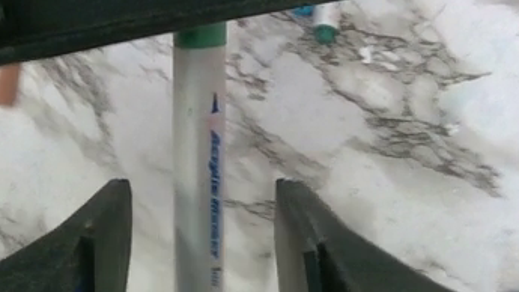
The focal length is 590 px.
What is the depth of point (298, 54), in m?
0.308
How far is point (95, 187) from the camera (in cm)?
32.7
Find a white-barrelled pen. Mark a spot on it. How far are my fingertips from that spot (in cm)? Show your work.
Where the fingertips would meet: at (204, 190), depth ~ 14.9 cm
White-barrelled pen: at (197, 205), depth ~ 14.0 cm
Ahead = object depth - fingertip depth = 14.0 - 14.9 = -0.9 cm
Right of the fingertips ~ -0.1 cm
Down from the fingertips ~ 0.3 cm
Straight-line distance = sqrt(ahead**2 + right**2 + down**2) = sqrt((-0.9)**2 + (-0.1)**2 + 0.3**2) = 1.0 cm
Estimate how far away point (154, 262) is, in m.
0.313
